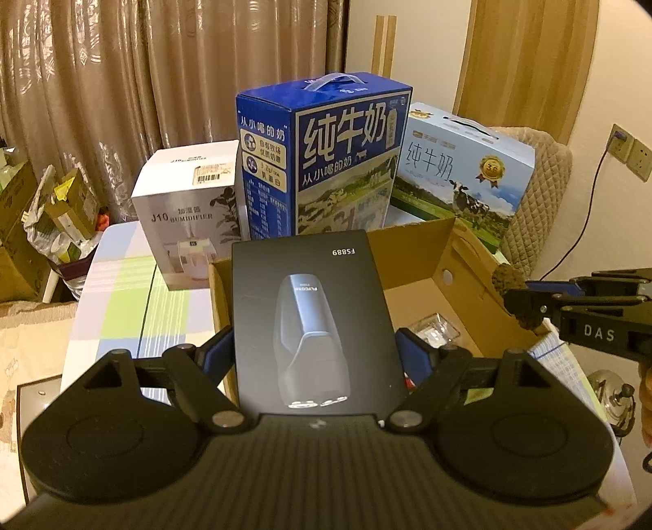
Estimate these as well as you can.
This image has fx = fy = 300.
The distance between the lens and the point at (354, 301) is 15 centimetres.
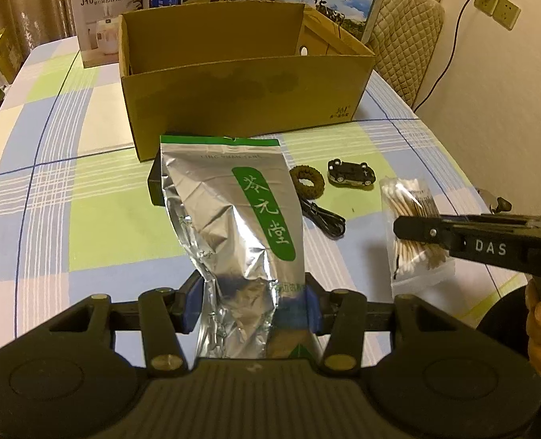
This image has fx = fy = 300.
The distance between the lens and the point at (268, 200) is 15 centimetres.
